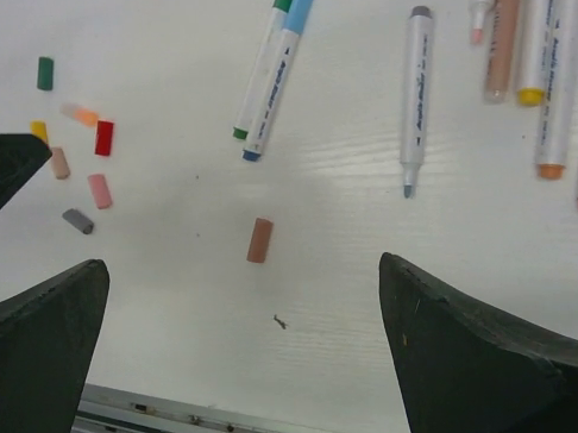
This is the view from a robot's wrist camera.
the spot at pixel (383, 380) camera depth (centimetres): 29.9
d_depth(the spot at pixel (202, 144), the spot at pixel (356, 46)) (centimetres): 5.6
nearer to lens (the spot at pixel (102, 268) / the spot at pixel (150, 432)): spot at pixel (102, 268)
